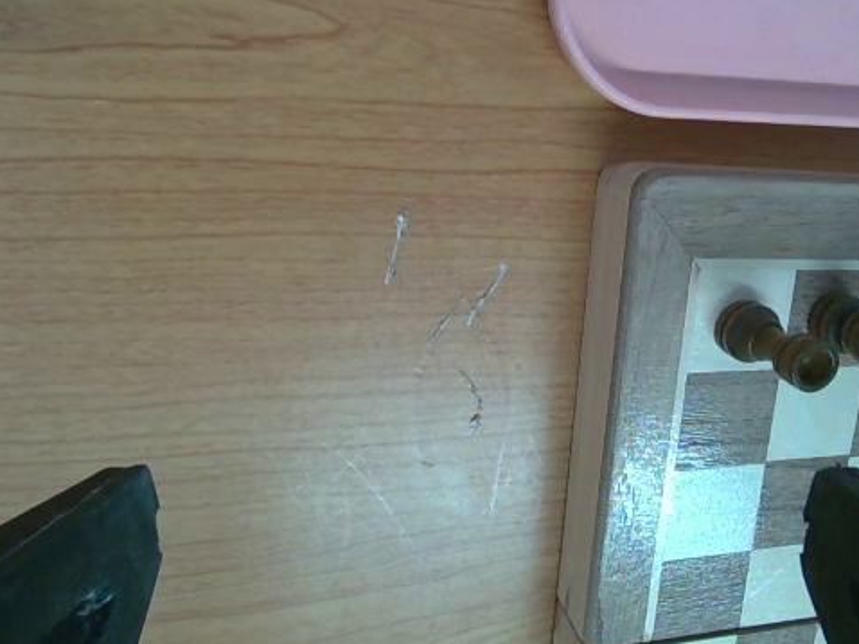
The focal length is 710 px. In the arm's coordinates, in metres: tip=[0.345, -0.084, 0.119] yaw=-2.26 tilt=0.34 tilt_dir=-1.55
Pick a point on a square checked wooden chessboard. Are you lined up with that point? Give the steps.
Square checked wooden chessboard: pixel (696, 452)
Where the gripper would land: (381, 304)
Gap right in the picture: about 0.086 m
Gap up in the picture: about -0.045 m
Picture right, in the arm's axes = (cos(yaw), sin(yaw)) = (cos(-2.26), sin(-2.26)) = (-0.636, -0.772)
Picture up, in the arm's axes = (-sin(yaw), cos(yaw)) = (0.772, -0.636)
Move = gap right * picture right + gap up * picture up = 0.086 * (-0.636, -0.772) + (-0.045) * (0.772, -0.636) = (-0.089, -0.038) m
Goal = tip + move = (0.345, -0.084) + (-0.089, -0.038) = (0.256, -0.122) m
Distance to move = sqrt((-0.089)^2 + (-0.038)^2) = 0.097 m
Lined up (within 0.02 m)? 0.097 >= 0.02, so no
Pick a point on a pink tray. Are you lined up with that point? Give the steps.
Pink tray: pixel (701, 4)
Where the gripper would land: (381, 304)
Gap right in the picture: about 0.091 m
Gap up in the picture: about 0.081 m
Picture right, in the arm's axes = (cos(yaw), sin(yaw)) = (cos(-2.26), sin(-2.26)) = (-0.636, -0.772)
Picture up, in the arm's axes = (-sin(yaw), cos(yaw)) = (0.772, -0.636)
Move = gap right * picture right + gap up * picture up = 0.091 * (-0.636, -0.772) + 0.081 * (0.772, -0.636) = (0.005, -0.122) m
Goal = tip + move = (0.345, -0.084) + (0.005, -0.122) = (0.350, -0.206) m
Distance to move = sqrt(0.005^2 + (-0.122)^2) = 0.122 m
Lined up (within 0.02 m)? 0.122 >= 0.02, so no
